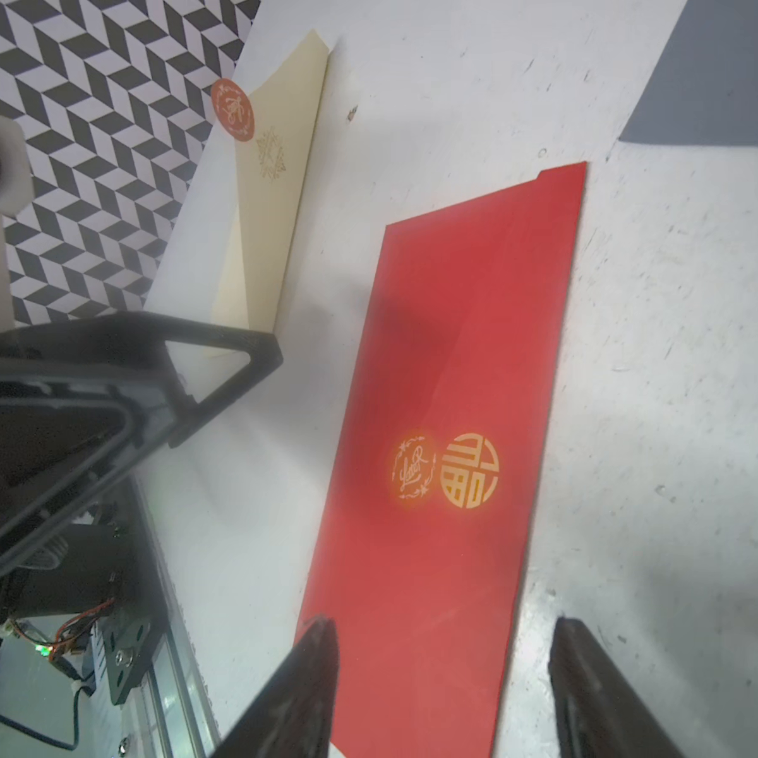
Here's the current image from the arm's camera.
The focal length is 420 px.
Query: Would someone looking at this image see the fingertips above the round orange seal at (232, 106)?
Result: No.
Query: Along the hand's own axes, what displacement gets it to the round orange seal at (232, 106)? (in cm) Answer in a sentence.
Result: The hand-frame displacement from the fingertips to the round orange seal at (232, 106) is 10.9 cm left, 11.8 cm up and 22.2 cm forward.
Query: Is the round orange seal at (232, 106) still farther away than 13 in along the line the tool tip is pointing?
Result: no
